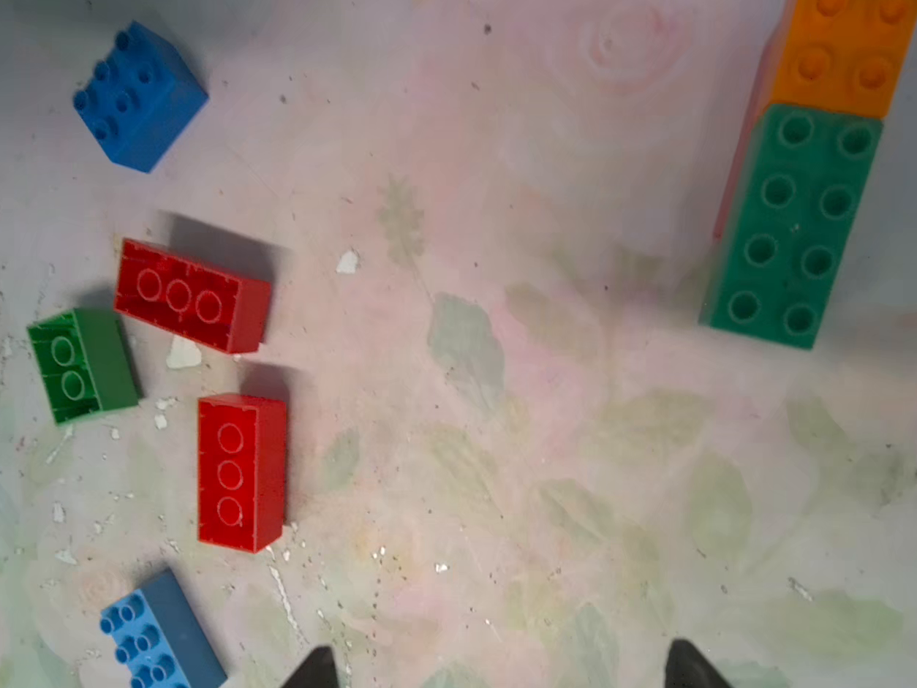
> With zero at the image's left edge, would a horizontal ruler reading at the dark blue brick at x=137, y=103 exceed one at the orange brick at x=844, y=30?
No
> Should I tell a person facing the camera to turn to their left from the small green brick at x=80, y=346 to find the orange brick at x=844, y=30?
Yes
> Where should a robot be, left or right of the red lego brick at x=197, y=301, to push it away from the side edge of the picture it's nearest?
Left
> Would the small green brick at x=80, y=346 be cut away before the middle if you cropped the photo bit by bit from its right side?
No
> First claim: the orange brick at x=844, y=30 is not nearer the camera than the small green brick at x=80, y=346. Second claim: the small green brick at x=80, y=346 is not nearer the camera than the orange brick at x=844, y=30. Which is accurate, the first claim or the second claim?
The second claim
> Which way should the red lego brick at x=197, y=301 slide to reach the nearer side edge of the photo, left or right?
Left
